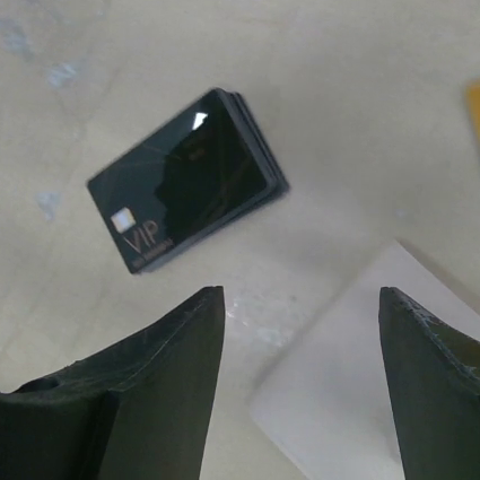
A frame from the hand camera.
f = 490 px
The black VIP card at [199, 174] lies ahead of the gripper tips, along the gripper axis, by 0.088 metres.
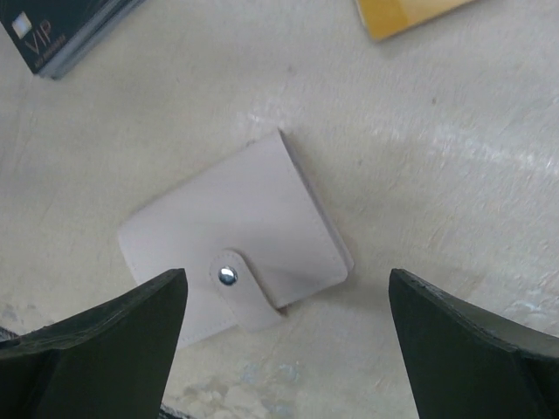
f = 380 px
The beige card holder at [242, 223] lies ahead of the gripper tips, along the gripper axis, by 0.043 metres.
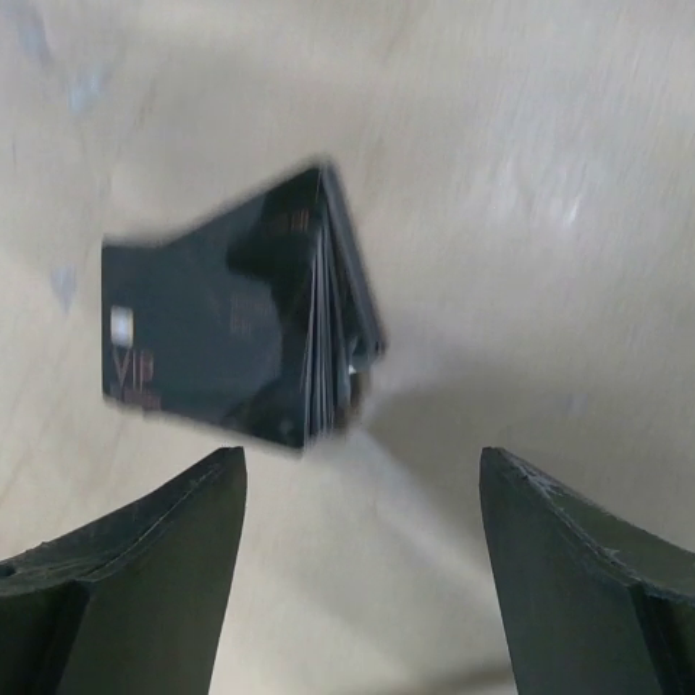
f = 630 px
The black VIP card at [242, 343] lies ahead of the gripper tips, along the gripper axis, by 0.041 metres.
